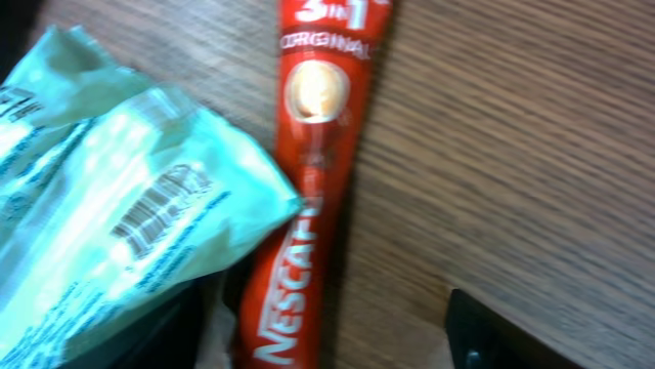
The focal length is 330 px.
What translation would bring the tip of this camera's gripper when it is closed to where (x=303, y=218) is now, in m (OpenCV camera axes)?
(-0.005, -0.026, -0.009)

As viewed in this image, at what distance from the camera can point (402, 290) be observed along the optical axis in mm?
101

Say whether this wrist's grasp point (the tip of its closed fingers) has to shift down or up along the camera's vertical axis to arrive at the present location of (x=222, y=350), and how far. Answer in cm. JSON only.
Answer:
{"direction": "down", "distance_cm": 1.9}

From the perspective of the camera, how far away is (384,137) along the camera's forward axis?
0.101 m

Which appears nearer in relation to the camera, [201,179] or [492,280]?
[201,179]

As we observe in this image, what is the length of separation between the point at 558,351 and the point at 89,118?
0.471 ft

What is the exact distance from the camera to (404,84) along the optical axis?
0.101 metres

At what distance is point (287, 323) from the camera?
0.285ft

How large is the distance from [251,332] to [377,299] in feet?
0.127

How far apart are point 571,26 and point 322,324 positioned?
0.116 m

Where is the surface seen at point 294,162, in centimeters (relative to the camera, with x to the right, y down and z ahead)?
(-0.8, -0.6, 8.9)

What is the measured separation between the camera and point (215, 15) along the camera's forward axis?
4.20 inches

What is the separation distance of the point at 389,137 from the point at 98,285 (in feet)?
0.274

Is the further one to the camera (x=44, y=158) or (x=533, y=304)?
(x=533, y=304)

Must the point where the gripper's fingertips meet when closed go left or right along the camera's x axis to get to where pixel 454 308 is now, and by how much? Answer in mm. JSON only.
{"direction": "right", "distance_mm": 35}

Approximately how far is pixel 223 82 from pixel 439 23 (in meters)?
0.069

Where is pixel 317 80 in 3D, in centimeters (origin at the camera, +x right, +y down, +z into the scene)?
(-0.2, -2.7, 8.7)

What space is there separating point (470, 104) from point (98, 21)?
125 mm

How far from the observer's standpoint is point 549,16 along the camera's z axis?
96 mm

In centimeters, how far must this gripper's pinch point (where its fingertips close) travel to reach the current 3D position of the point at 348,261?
1.5

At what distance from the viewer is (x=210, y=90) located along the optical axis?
0.107 meters

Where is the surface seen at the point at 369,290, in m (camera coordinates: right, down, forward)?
(0.014, 0.033, 0.102)

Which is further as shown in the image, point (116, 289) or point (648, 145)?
point (648, 145)

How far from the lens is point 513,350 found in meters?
0.062

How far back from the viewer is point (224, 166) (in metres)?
0.081
